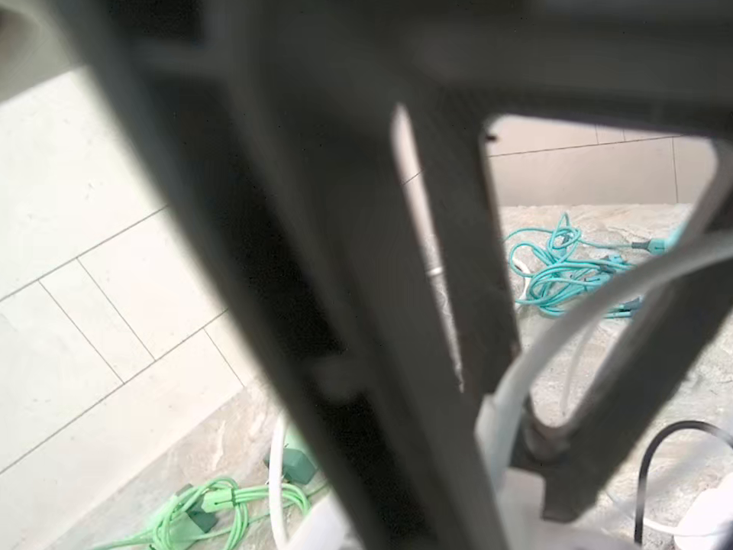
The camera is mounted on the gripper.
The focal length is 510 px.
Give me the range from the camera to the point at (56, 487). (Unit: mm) Estimated at 552 mm.
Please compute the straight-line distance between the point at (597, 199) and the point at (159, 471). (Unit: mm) Looks like 613 mm.
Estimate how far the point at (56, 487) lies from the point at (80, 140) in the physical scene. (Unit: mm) Roughly 321 mm.
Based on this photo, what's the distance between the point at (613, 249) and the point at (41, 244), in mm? Estimated: 561 mm.
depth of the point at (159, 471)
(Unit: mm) About 544 mm.
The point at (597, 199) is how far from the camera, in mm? It's about 682 mm away.
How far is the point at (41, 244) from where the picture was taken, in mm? Depth: 546 mm.
